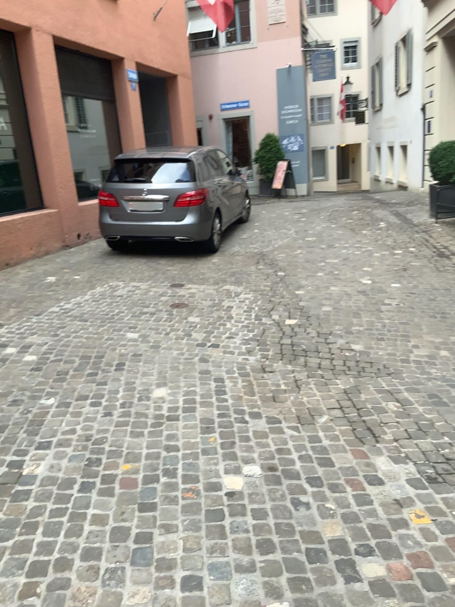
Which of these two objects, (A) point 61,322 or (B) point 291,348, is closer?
(B) point 291,348

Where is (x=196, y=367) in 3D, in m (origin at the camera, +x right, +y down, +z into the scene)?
(-0.22, 0.53, 3.82)

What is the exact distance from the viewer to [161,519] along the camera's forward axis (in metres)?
2.25

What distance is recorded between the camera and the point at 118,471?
2576mm

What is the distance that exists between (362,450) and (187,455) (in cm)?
96

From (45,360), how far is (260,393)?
1694mm

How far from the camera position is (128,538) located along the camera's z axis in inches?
84.4

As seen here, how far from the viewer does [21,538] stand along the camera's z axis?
2.14 meters

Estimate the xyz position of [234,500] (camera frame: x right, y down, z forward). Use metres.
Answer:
(0.04, 0.95, 2.38)

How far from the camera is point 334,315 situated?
488cm

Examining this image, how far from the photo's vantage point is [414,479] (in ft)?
8.45

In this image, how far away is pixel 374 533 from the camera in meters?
2.20

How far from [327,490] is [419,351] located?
6.85ft

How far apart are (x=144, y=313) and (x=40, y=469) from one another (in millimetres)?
2497

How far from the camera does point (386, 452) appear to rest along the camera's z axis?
279 cm

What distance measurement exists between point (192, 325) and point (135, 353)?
769 mm

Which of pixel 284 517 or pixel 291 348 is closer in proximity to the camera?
pixel 284 517

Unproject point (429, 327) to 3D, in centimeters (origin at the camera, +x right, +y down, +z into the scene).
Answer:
(184, 28, 463)

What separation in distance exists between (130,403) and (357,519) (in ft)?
5.21

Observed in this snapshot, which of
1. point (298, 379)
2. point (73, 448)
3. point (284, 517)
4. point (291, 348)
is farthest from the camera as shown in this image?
point (291, 348)

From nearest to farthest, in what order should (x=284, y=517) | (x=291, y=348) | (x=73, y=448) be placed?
(x=284, y=517), (x=73, y=448), (x=291, y=348)

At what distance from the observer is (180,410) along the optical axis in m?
3.19
